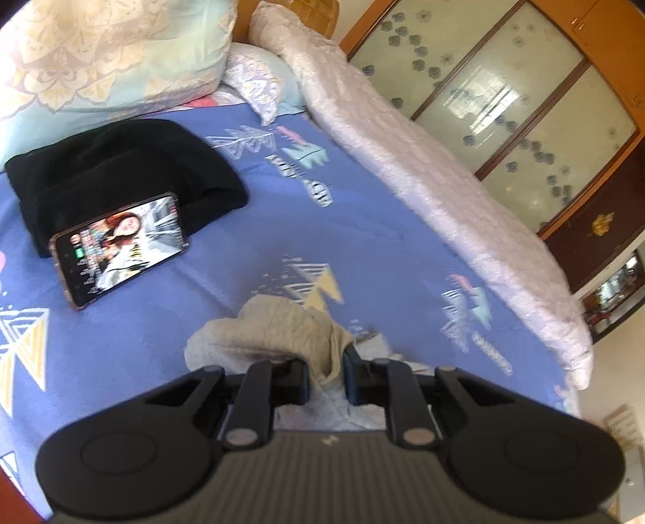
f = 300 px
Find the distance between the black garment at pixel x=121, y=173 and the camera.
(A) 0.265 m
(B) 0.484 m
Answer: (A)
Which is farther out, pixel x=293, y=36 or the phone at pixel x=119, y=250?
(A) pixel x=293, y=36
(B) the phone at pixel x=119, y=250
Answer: (A)
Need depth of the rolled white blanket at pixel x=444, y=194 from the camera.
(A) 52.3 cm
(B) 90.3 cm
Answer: (B)
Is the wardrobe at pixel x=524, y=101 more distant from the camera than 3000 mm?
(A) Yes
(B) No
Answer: (B)
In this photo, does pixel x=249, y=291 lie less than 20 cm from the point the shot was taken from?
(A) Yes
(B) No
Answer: (B)
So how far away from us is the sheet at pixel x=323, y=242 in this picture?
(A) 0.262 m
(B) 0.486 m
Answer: (B)
